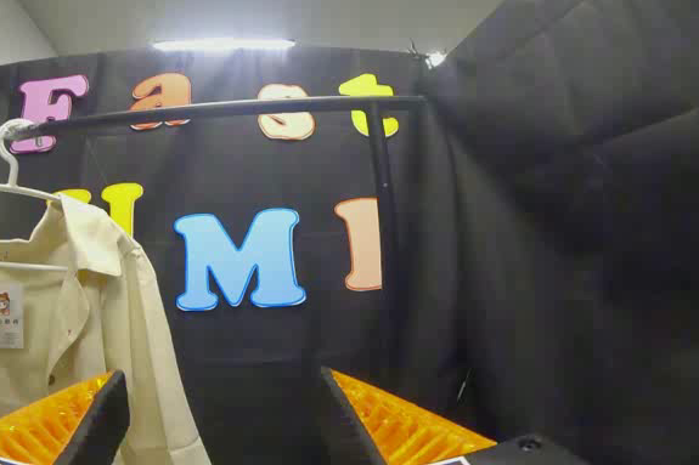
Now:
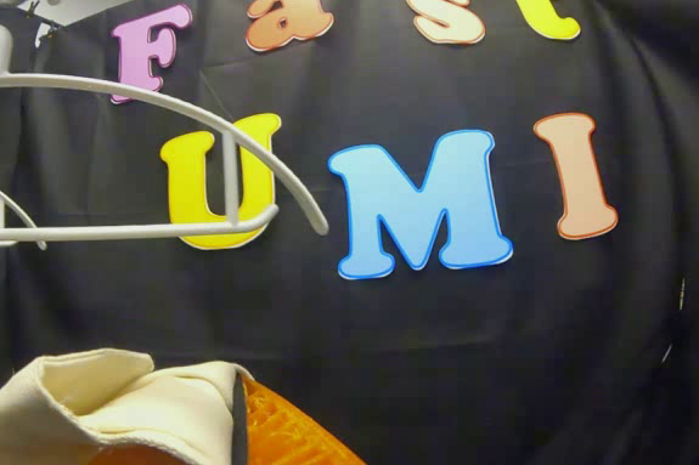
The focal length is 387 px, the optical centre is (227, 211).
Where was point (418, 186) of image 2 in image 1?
[238, 247]
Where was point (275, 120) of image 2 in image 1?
[138, 189]
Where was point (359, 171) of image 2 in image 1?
[196, 233]
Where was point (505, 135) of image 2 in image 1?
[309, 213]
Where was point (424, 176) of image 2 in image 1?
[243, 240]
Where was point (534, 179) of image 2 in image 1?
[329, 246]
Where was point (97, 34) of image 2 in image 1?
[6, 85]
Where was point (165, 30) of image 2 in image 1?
[64, 96]
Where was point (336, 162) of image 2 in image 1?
[180, 224]
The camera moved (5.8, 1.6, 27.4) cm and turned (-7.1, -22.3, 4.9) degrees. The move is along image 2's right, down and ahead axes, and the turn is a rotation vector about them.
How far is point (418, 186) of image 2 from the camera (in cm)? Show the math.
In image 1: (238, 247)
Lens distortion: too large to triangulate
Depth ≈ 69.1 cm
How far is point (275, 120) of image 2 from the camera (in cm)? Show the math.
In image 1: (138, 189)
Lens distortion: too large to triangulate
Depth ≈ 82.9 cm
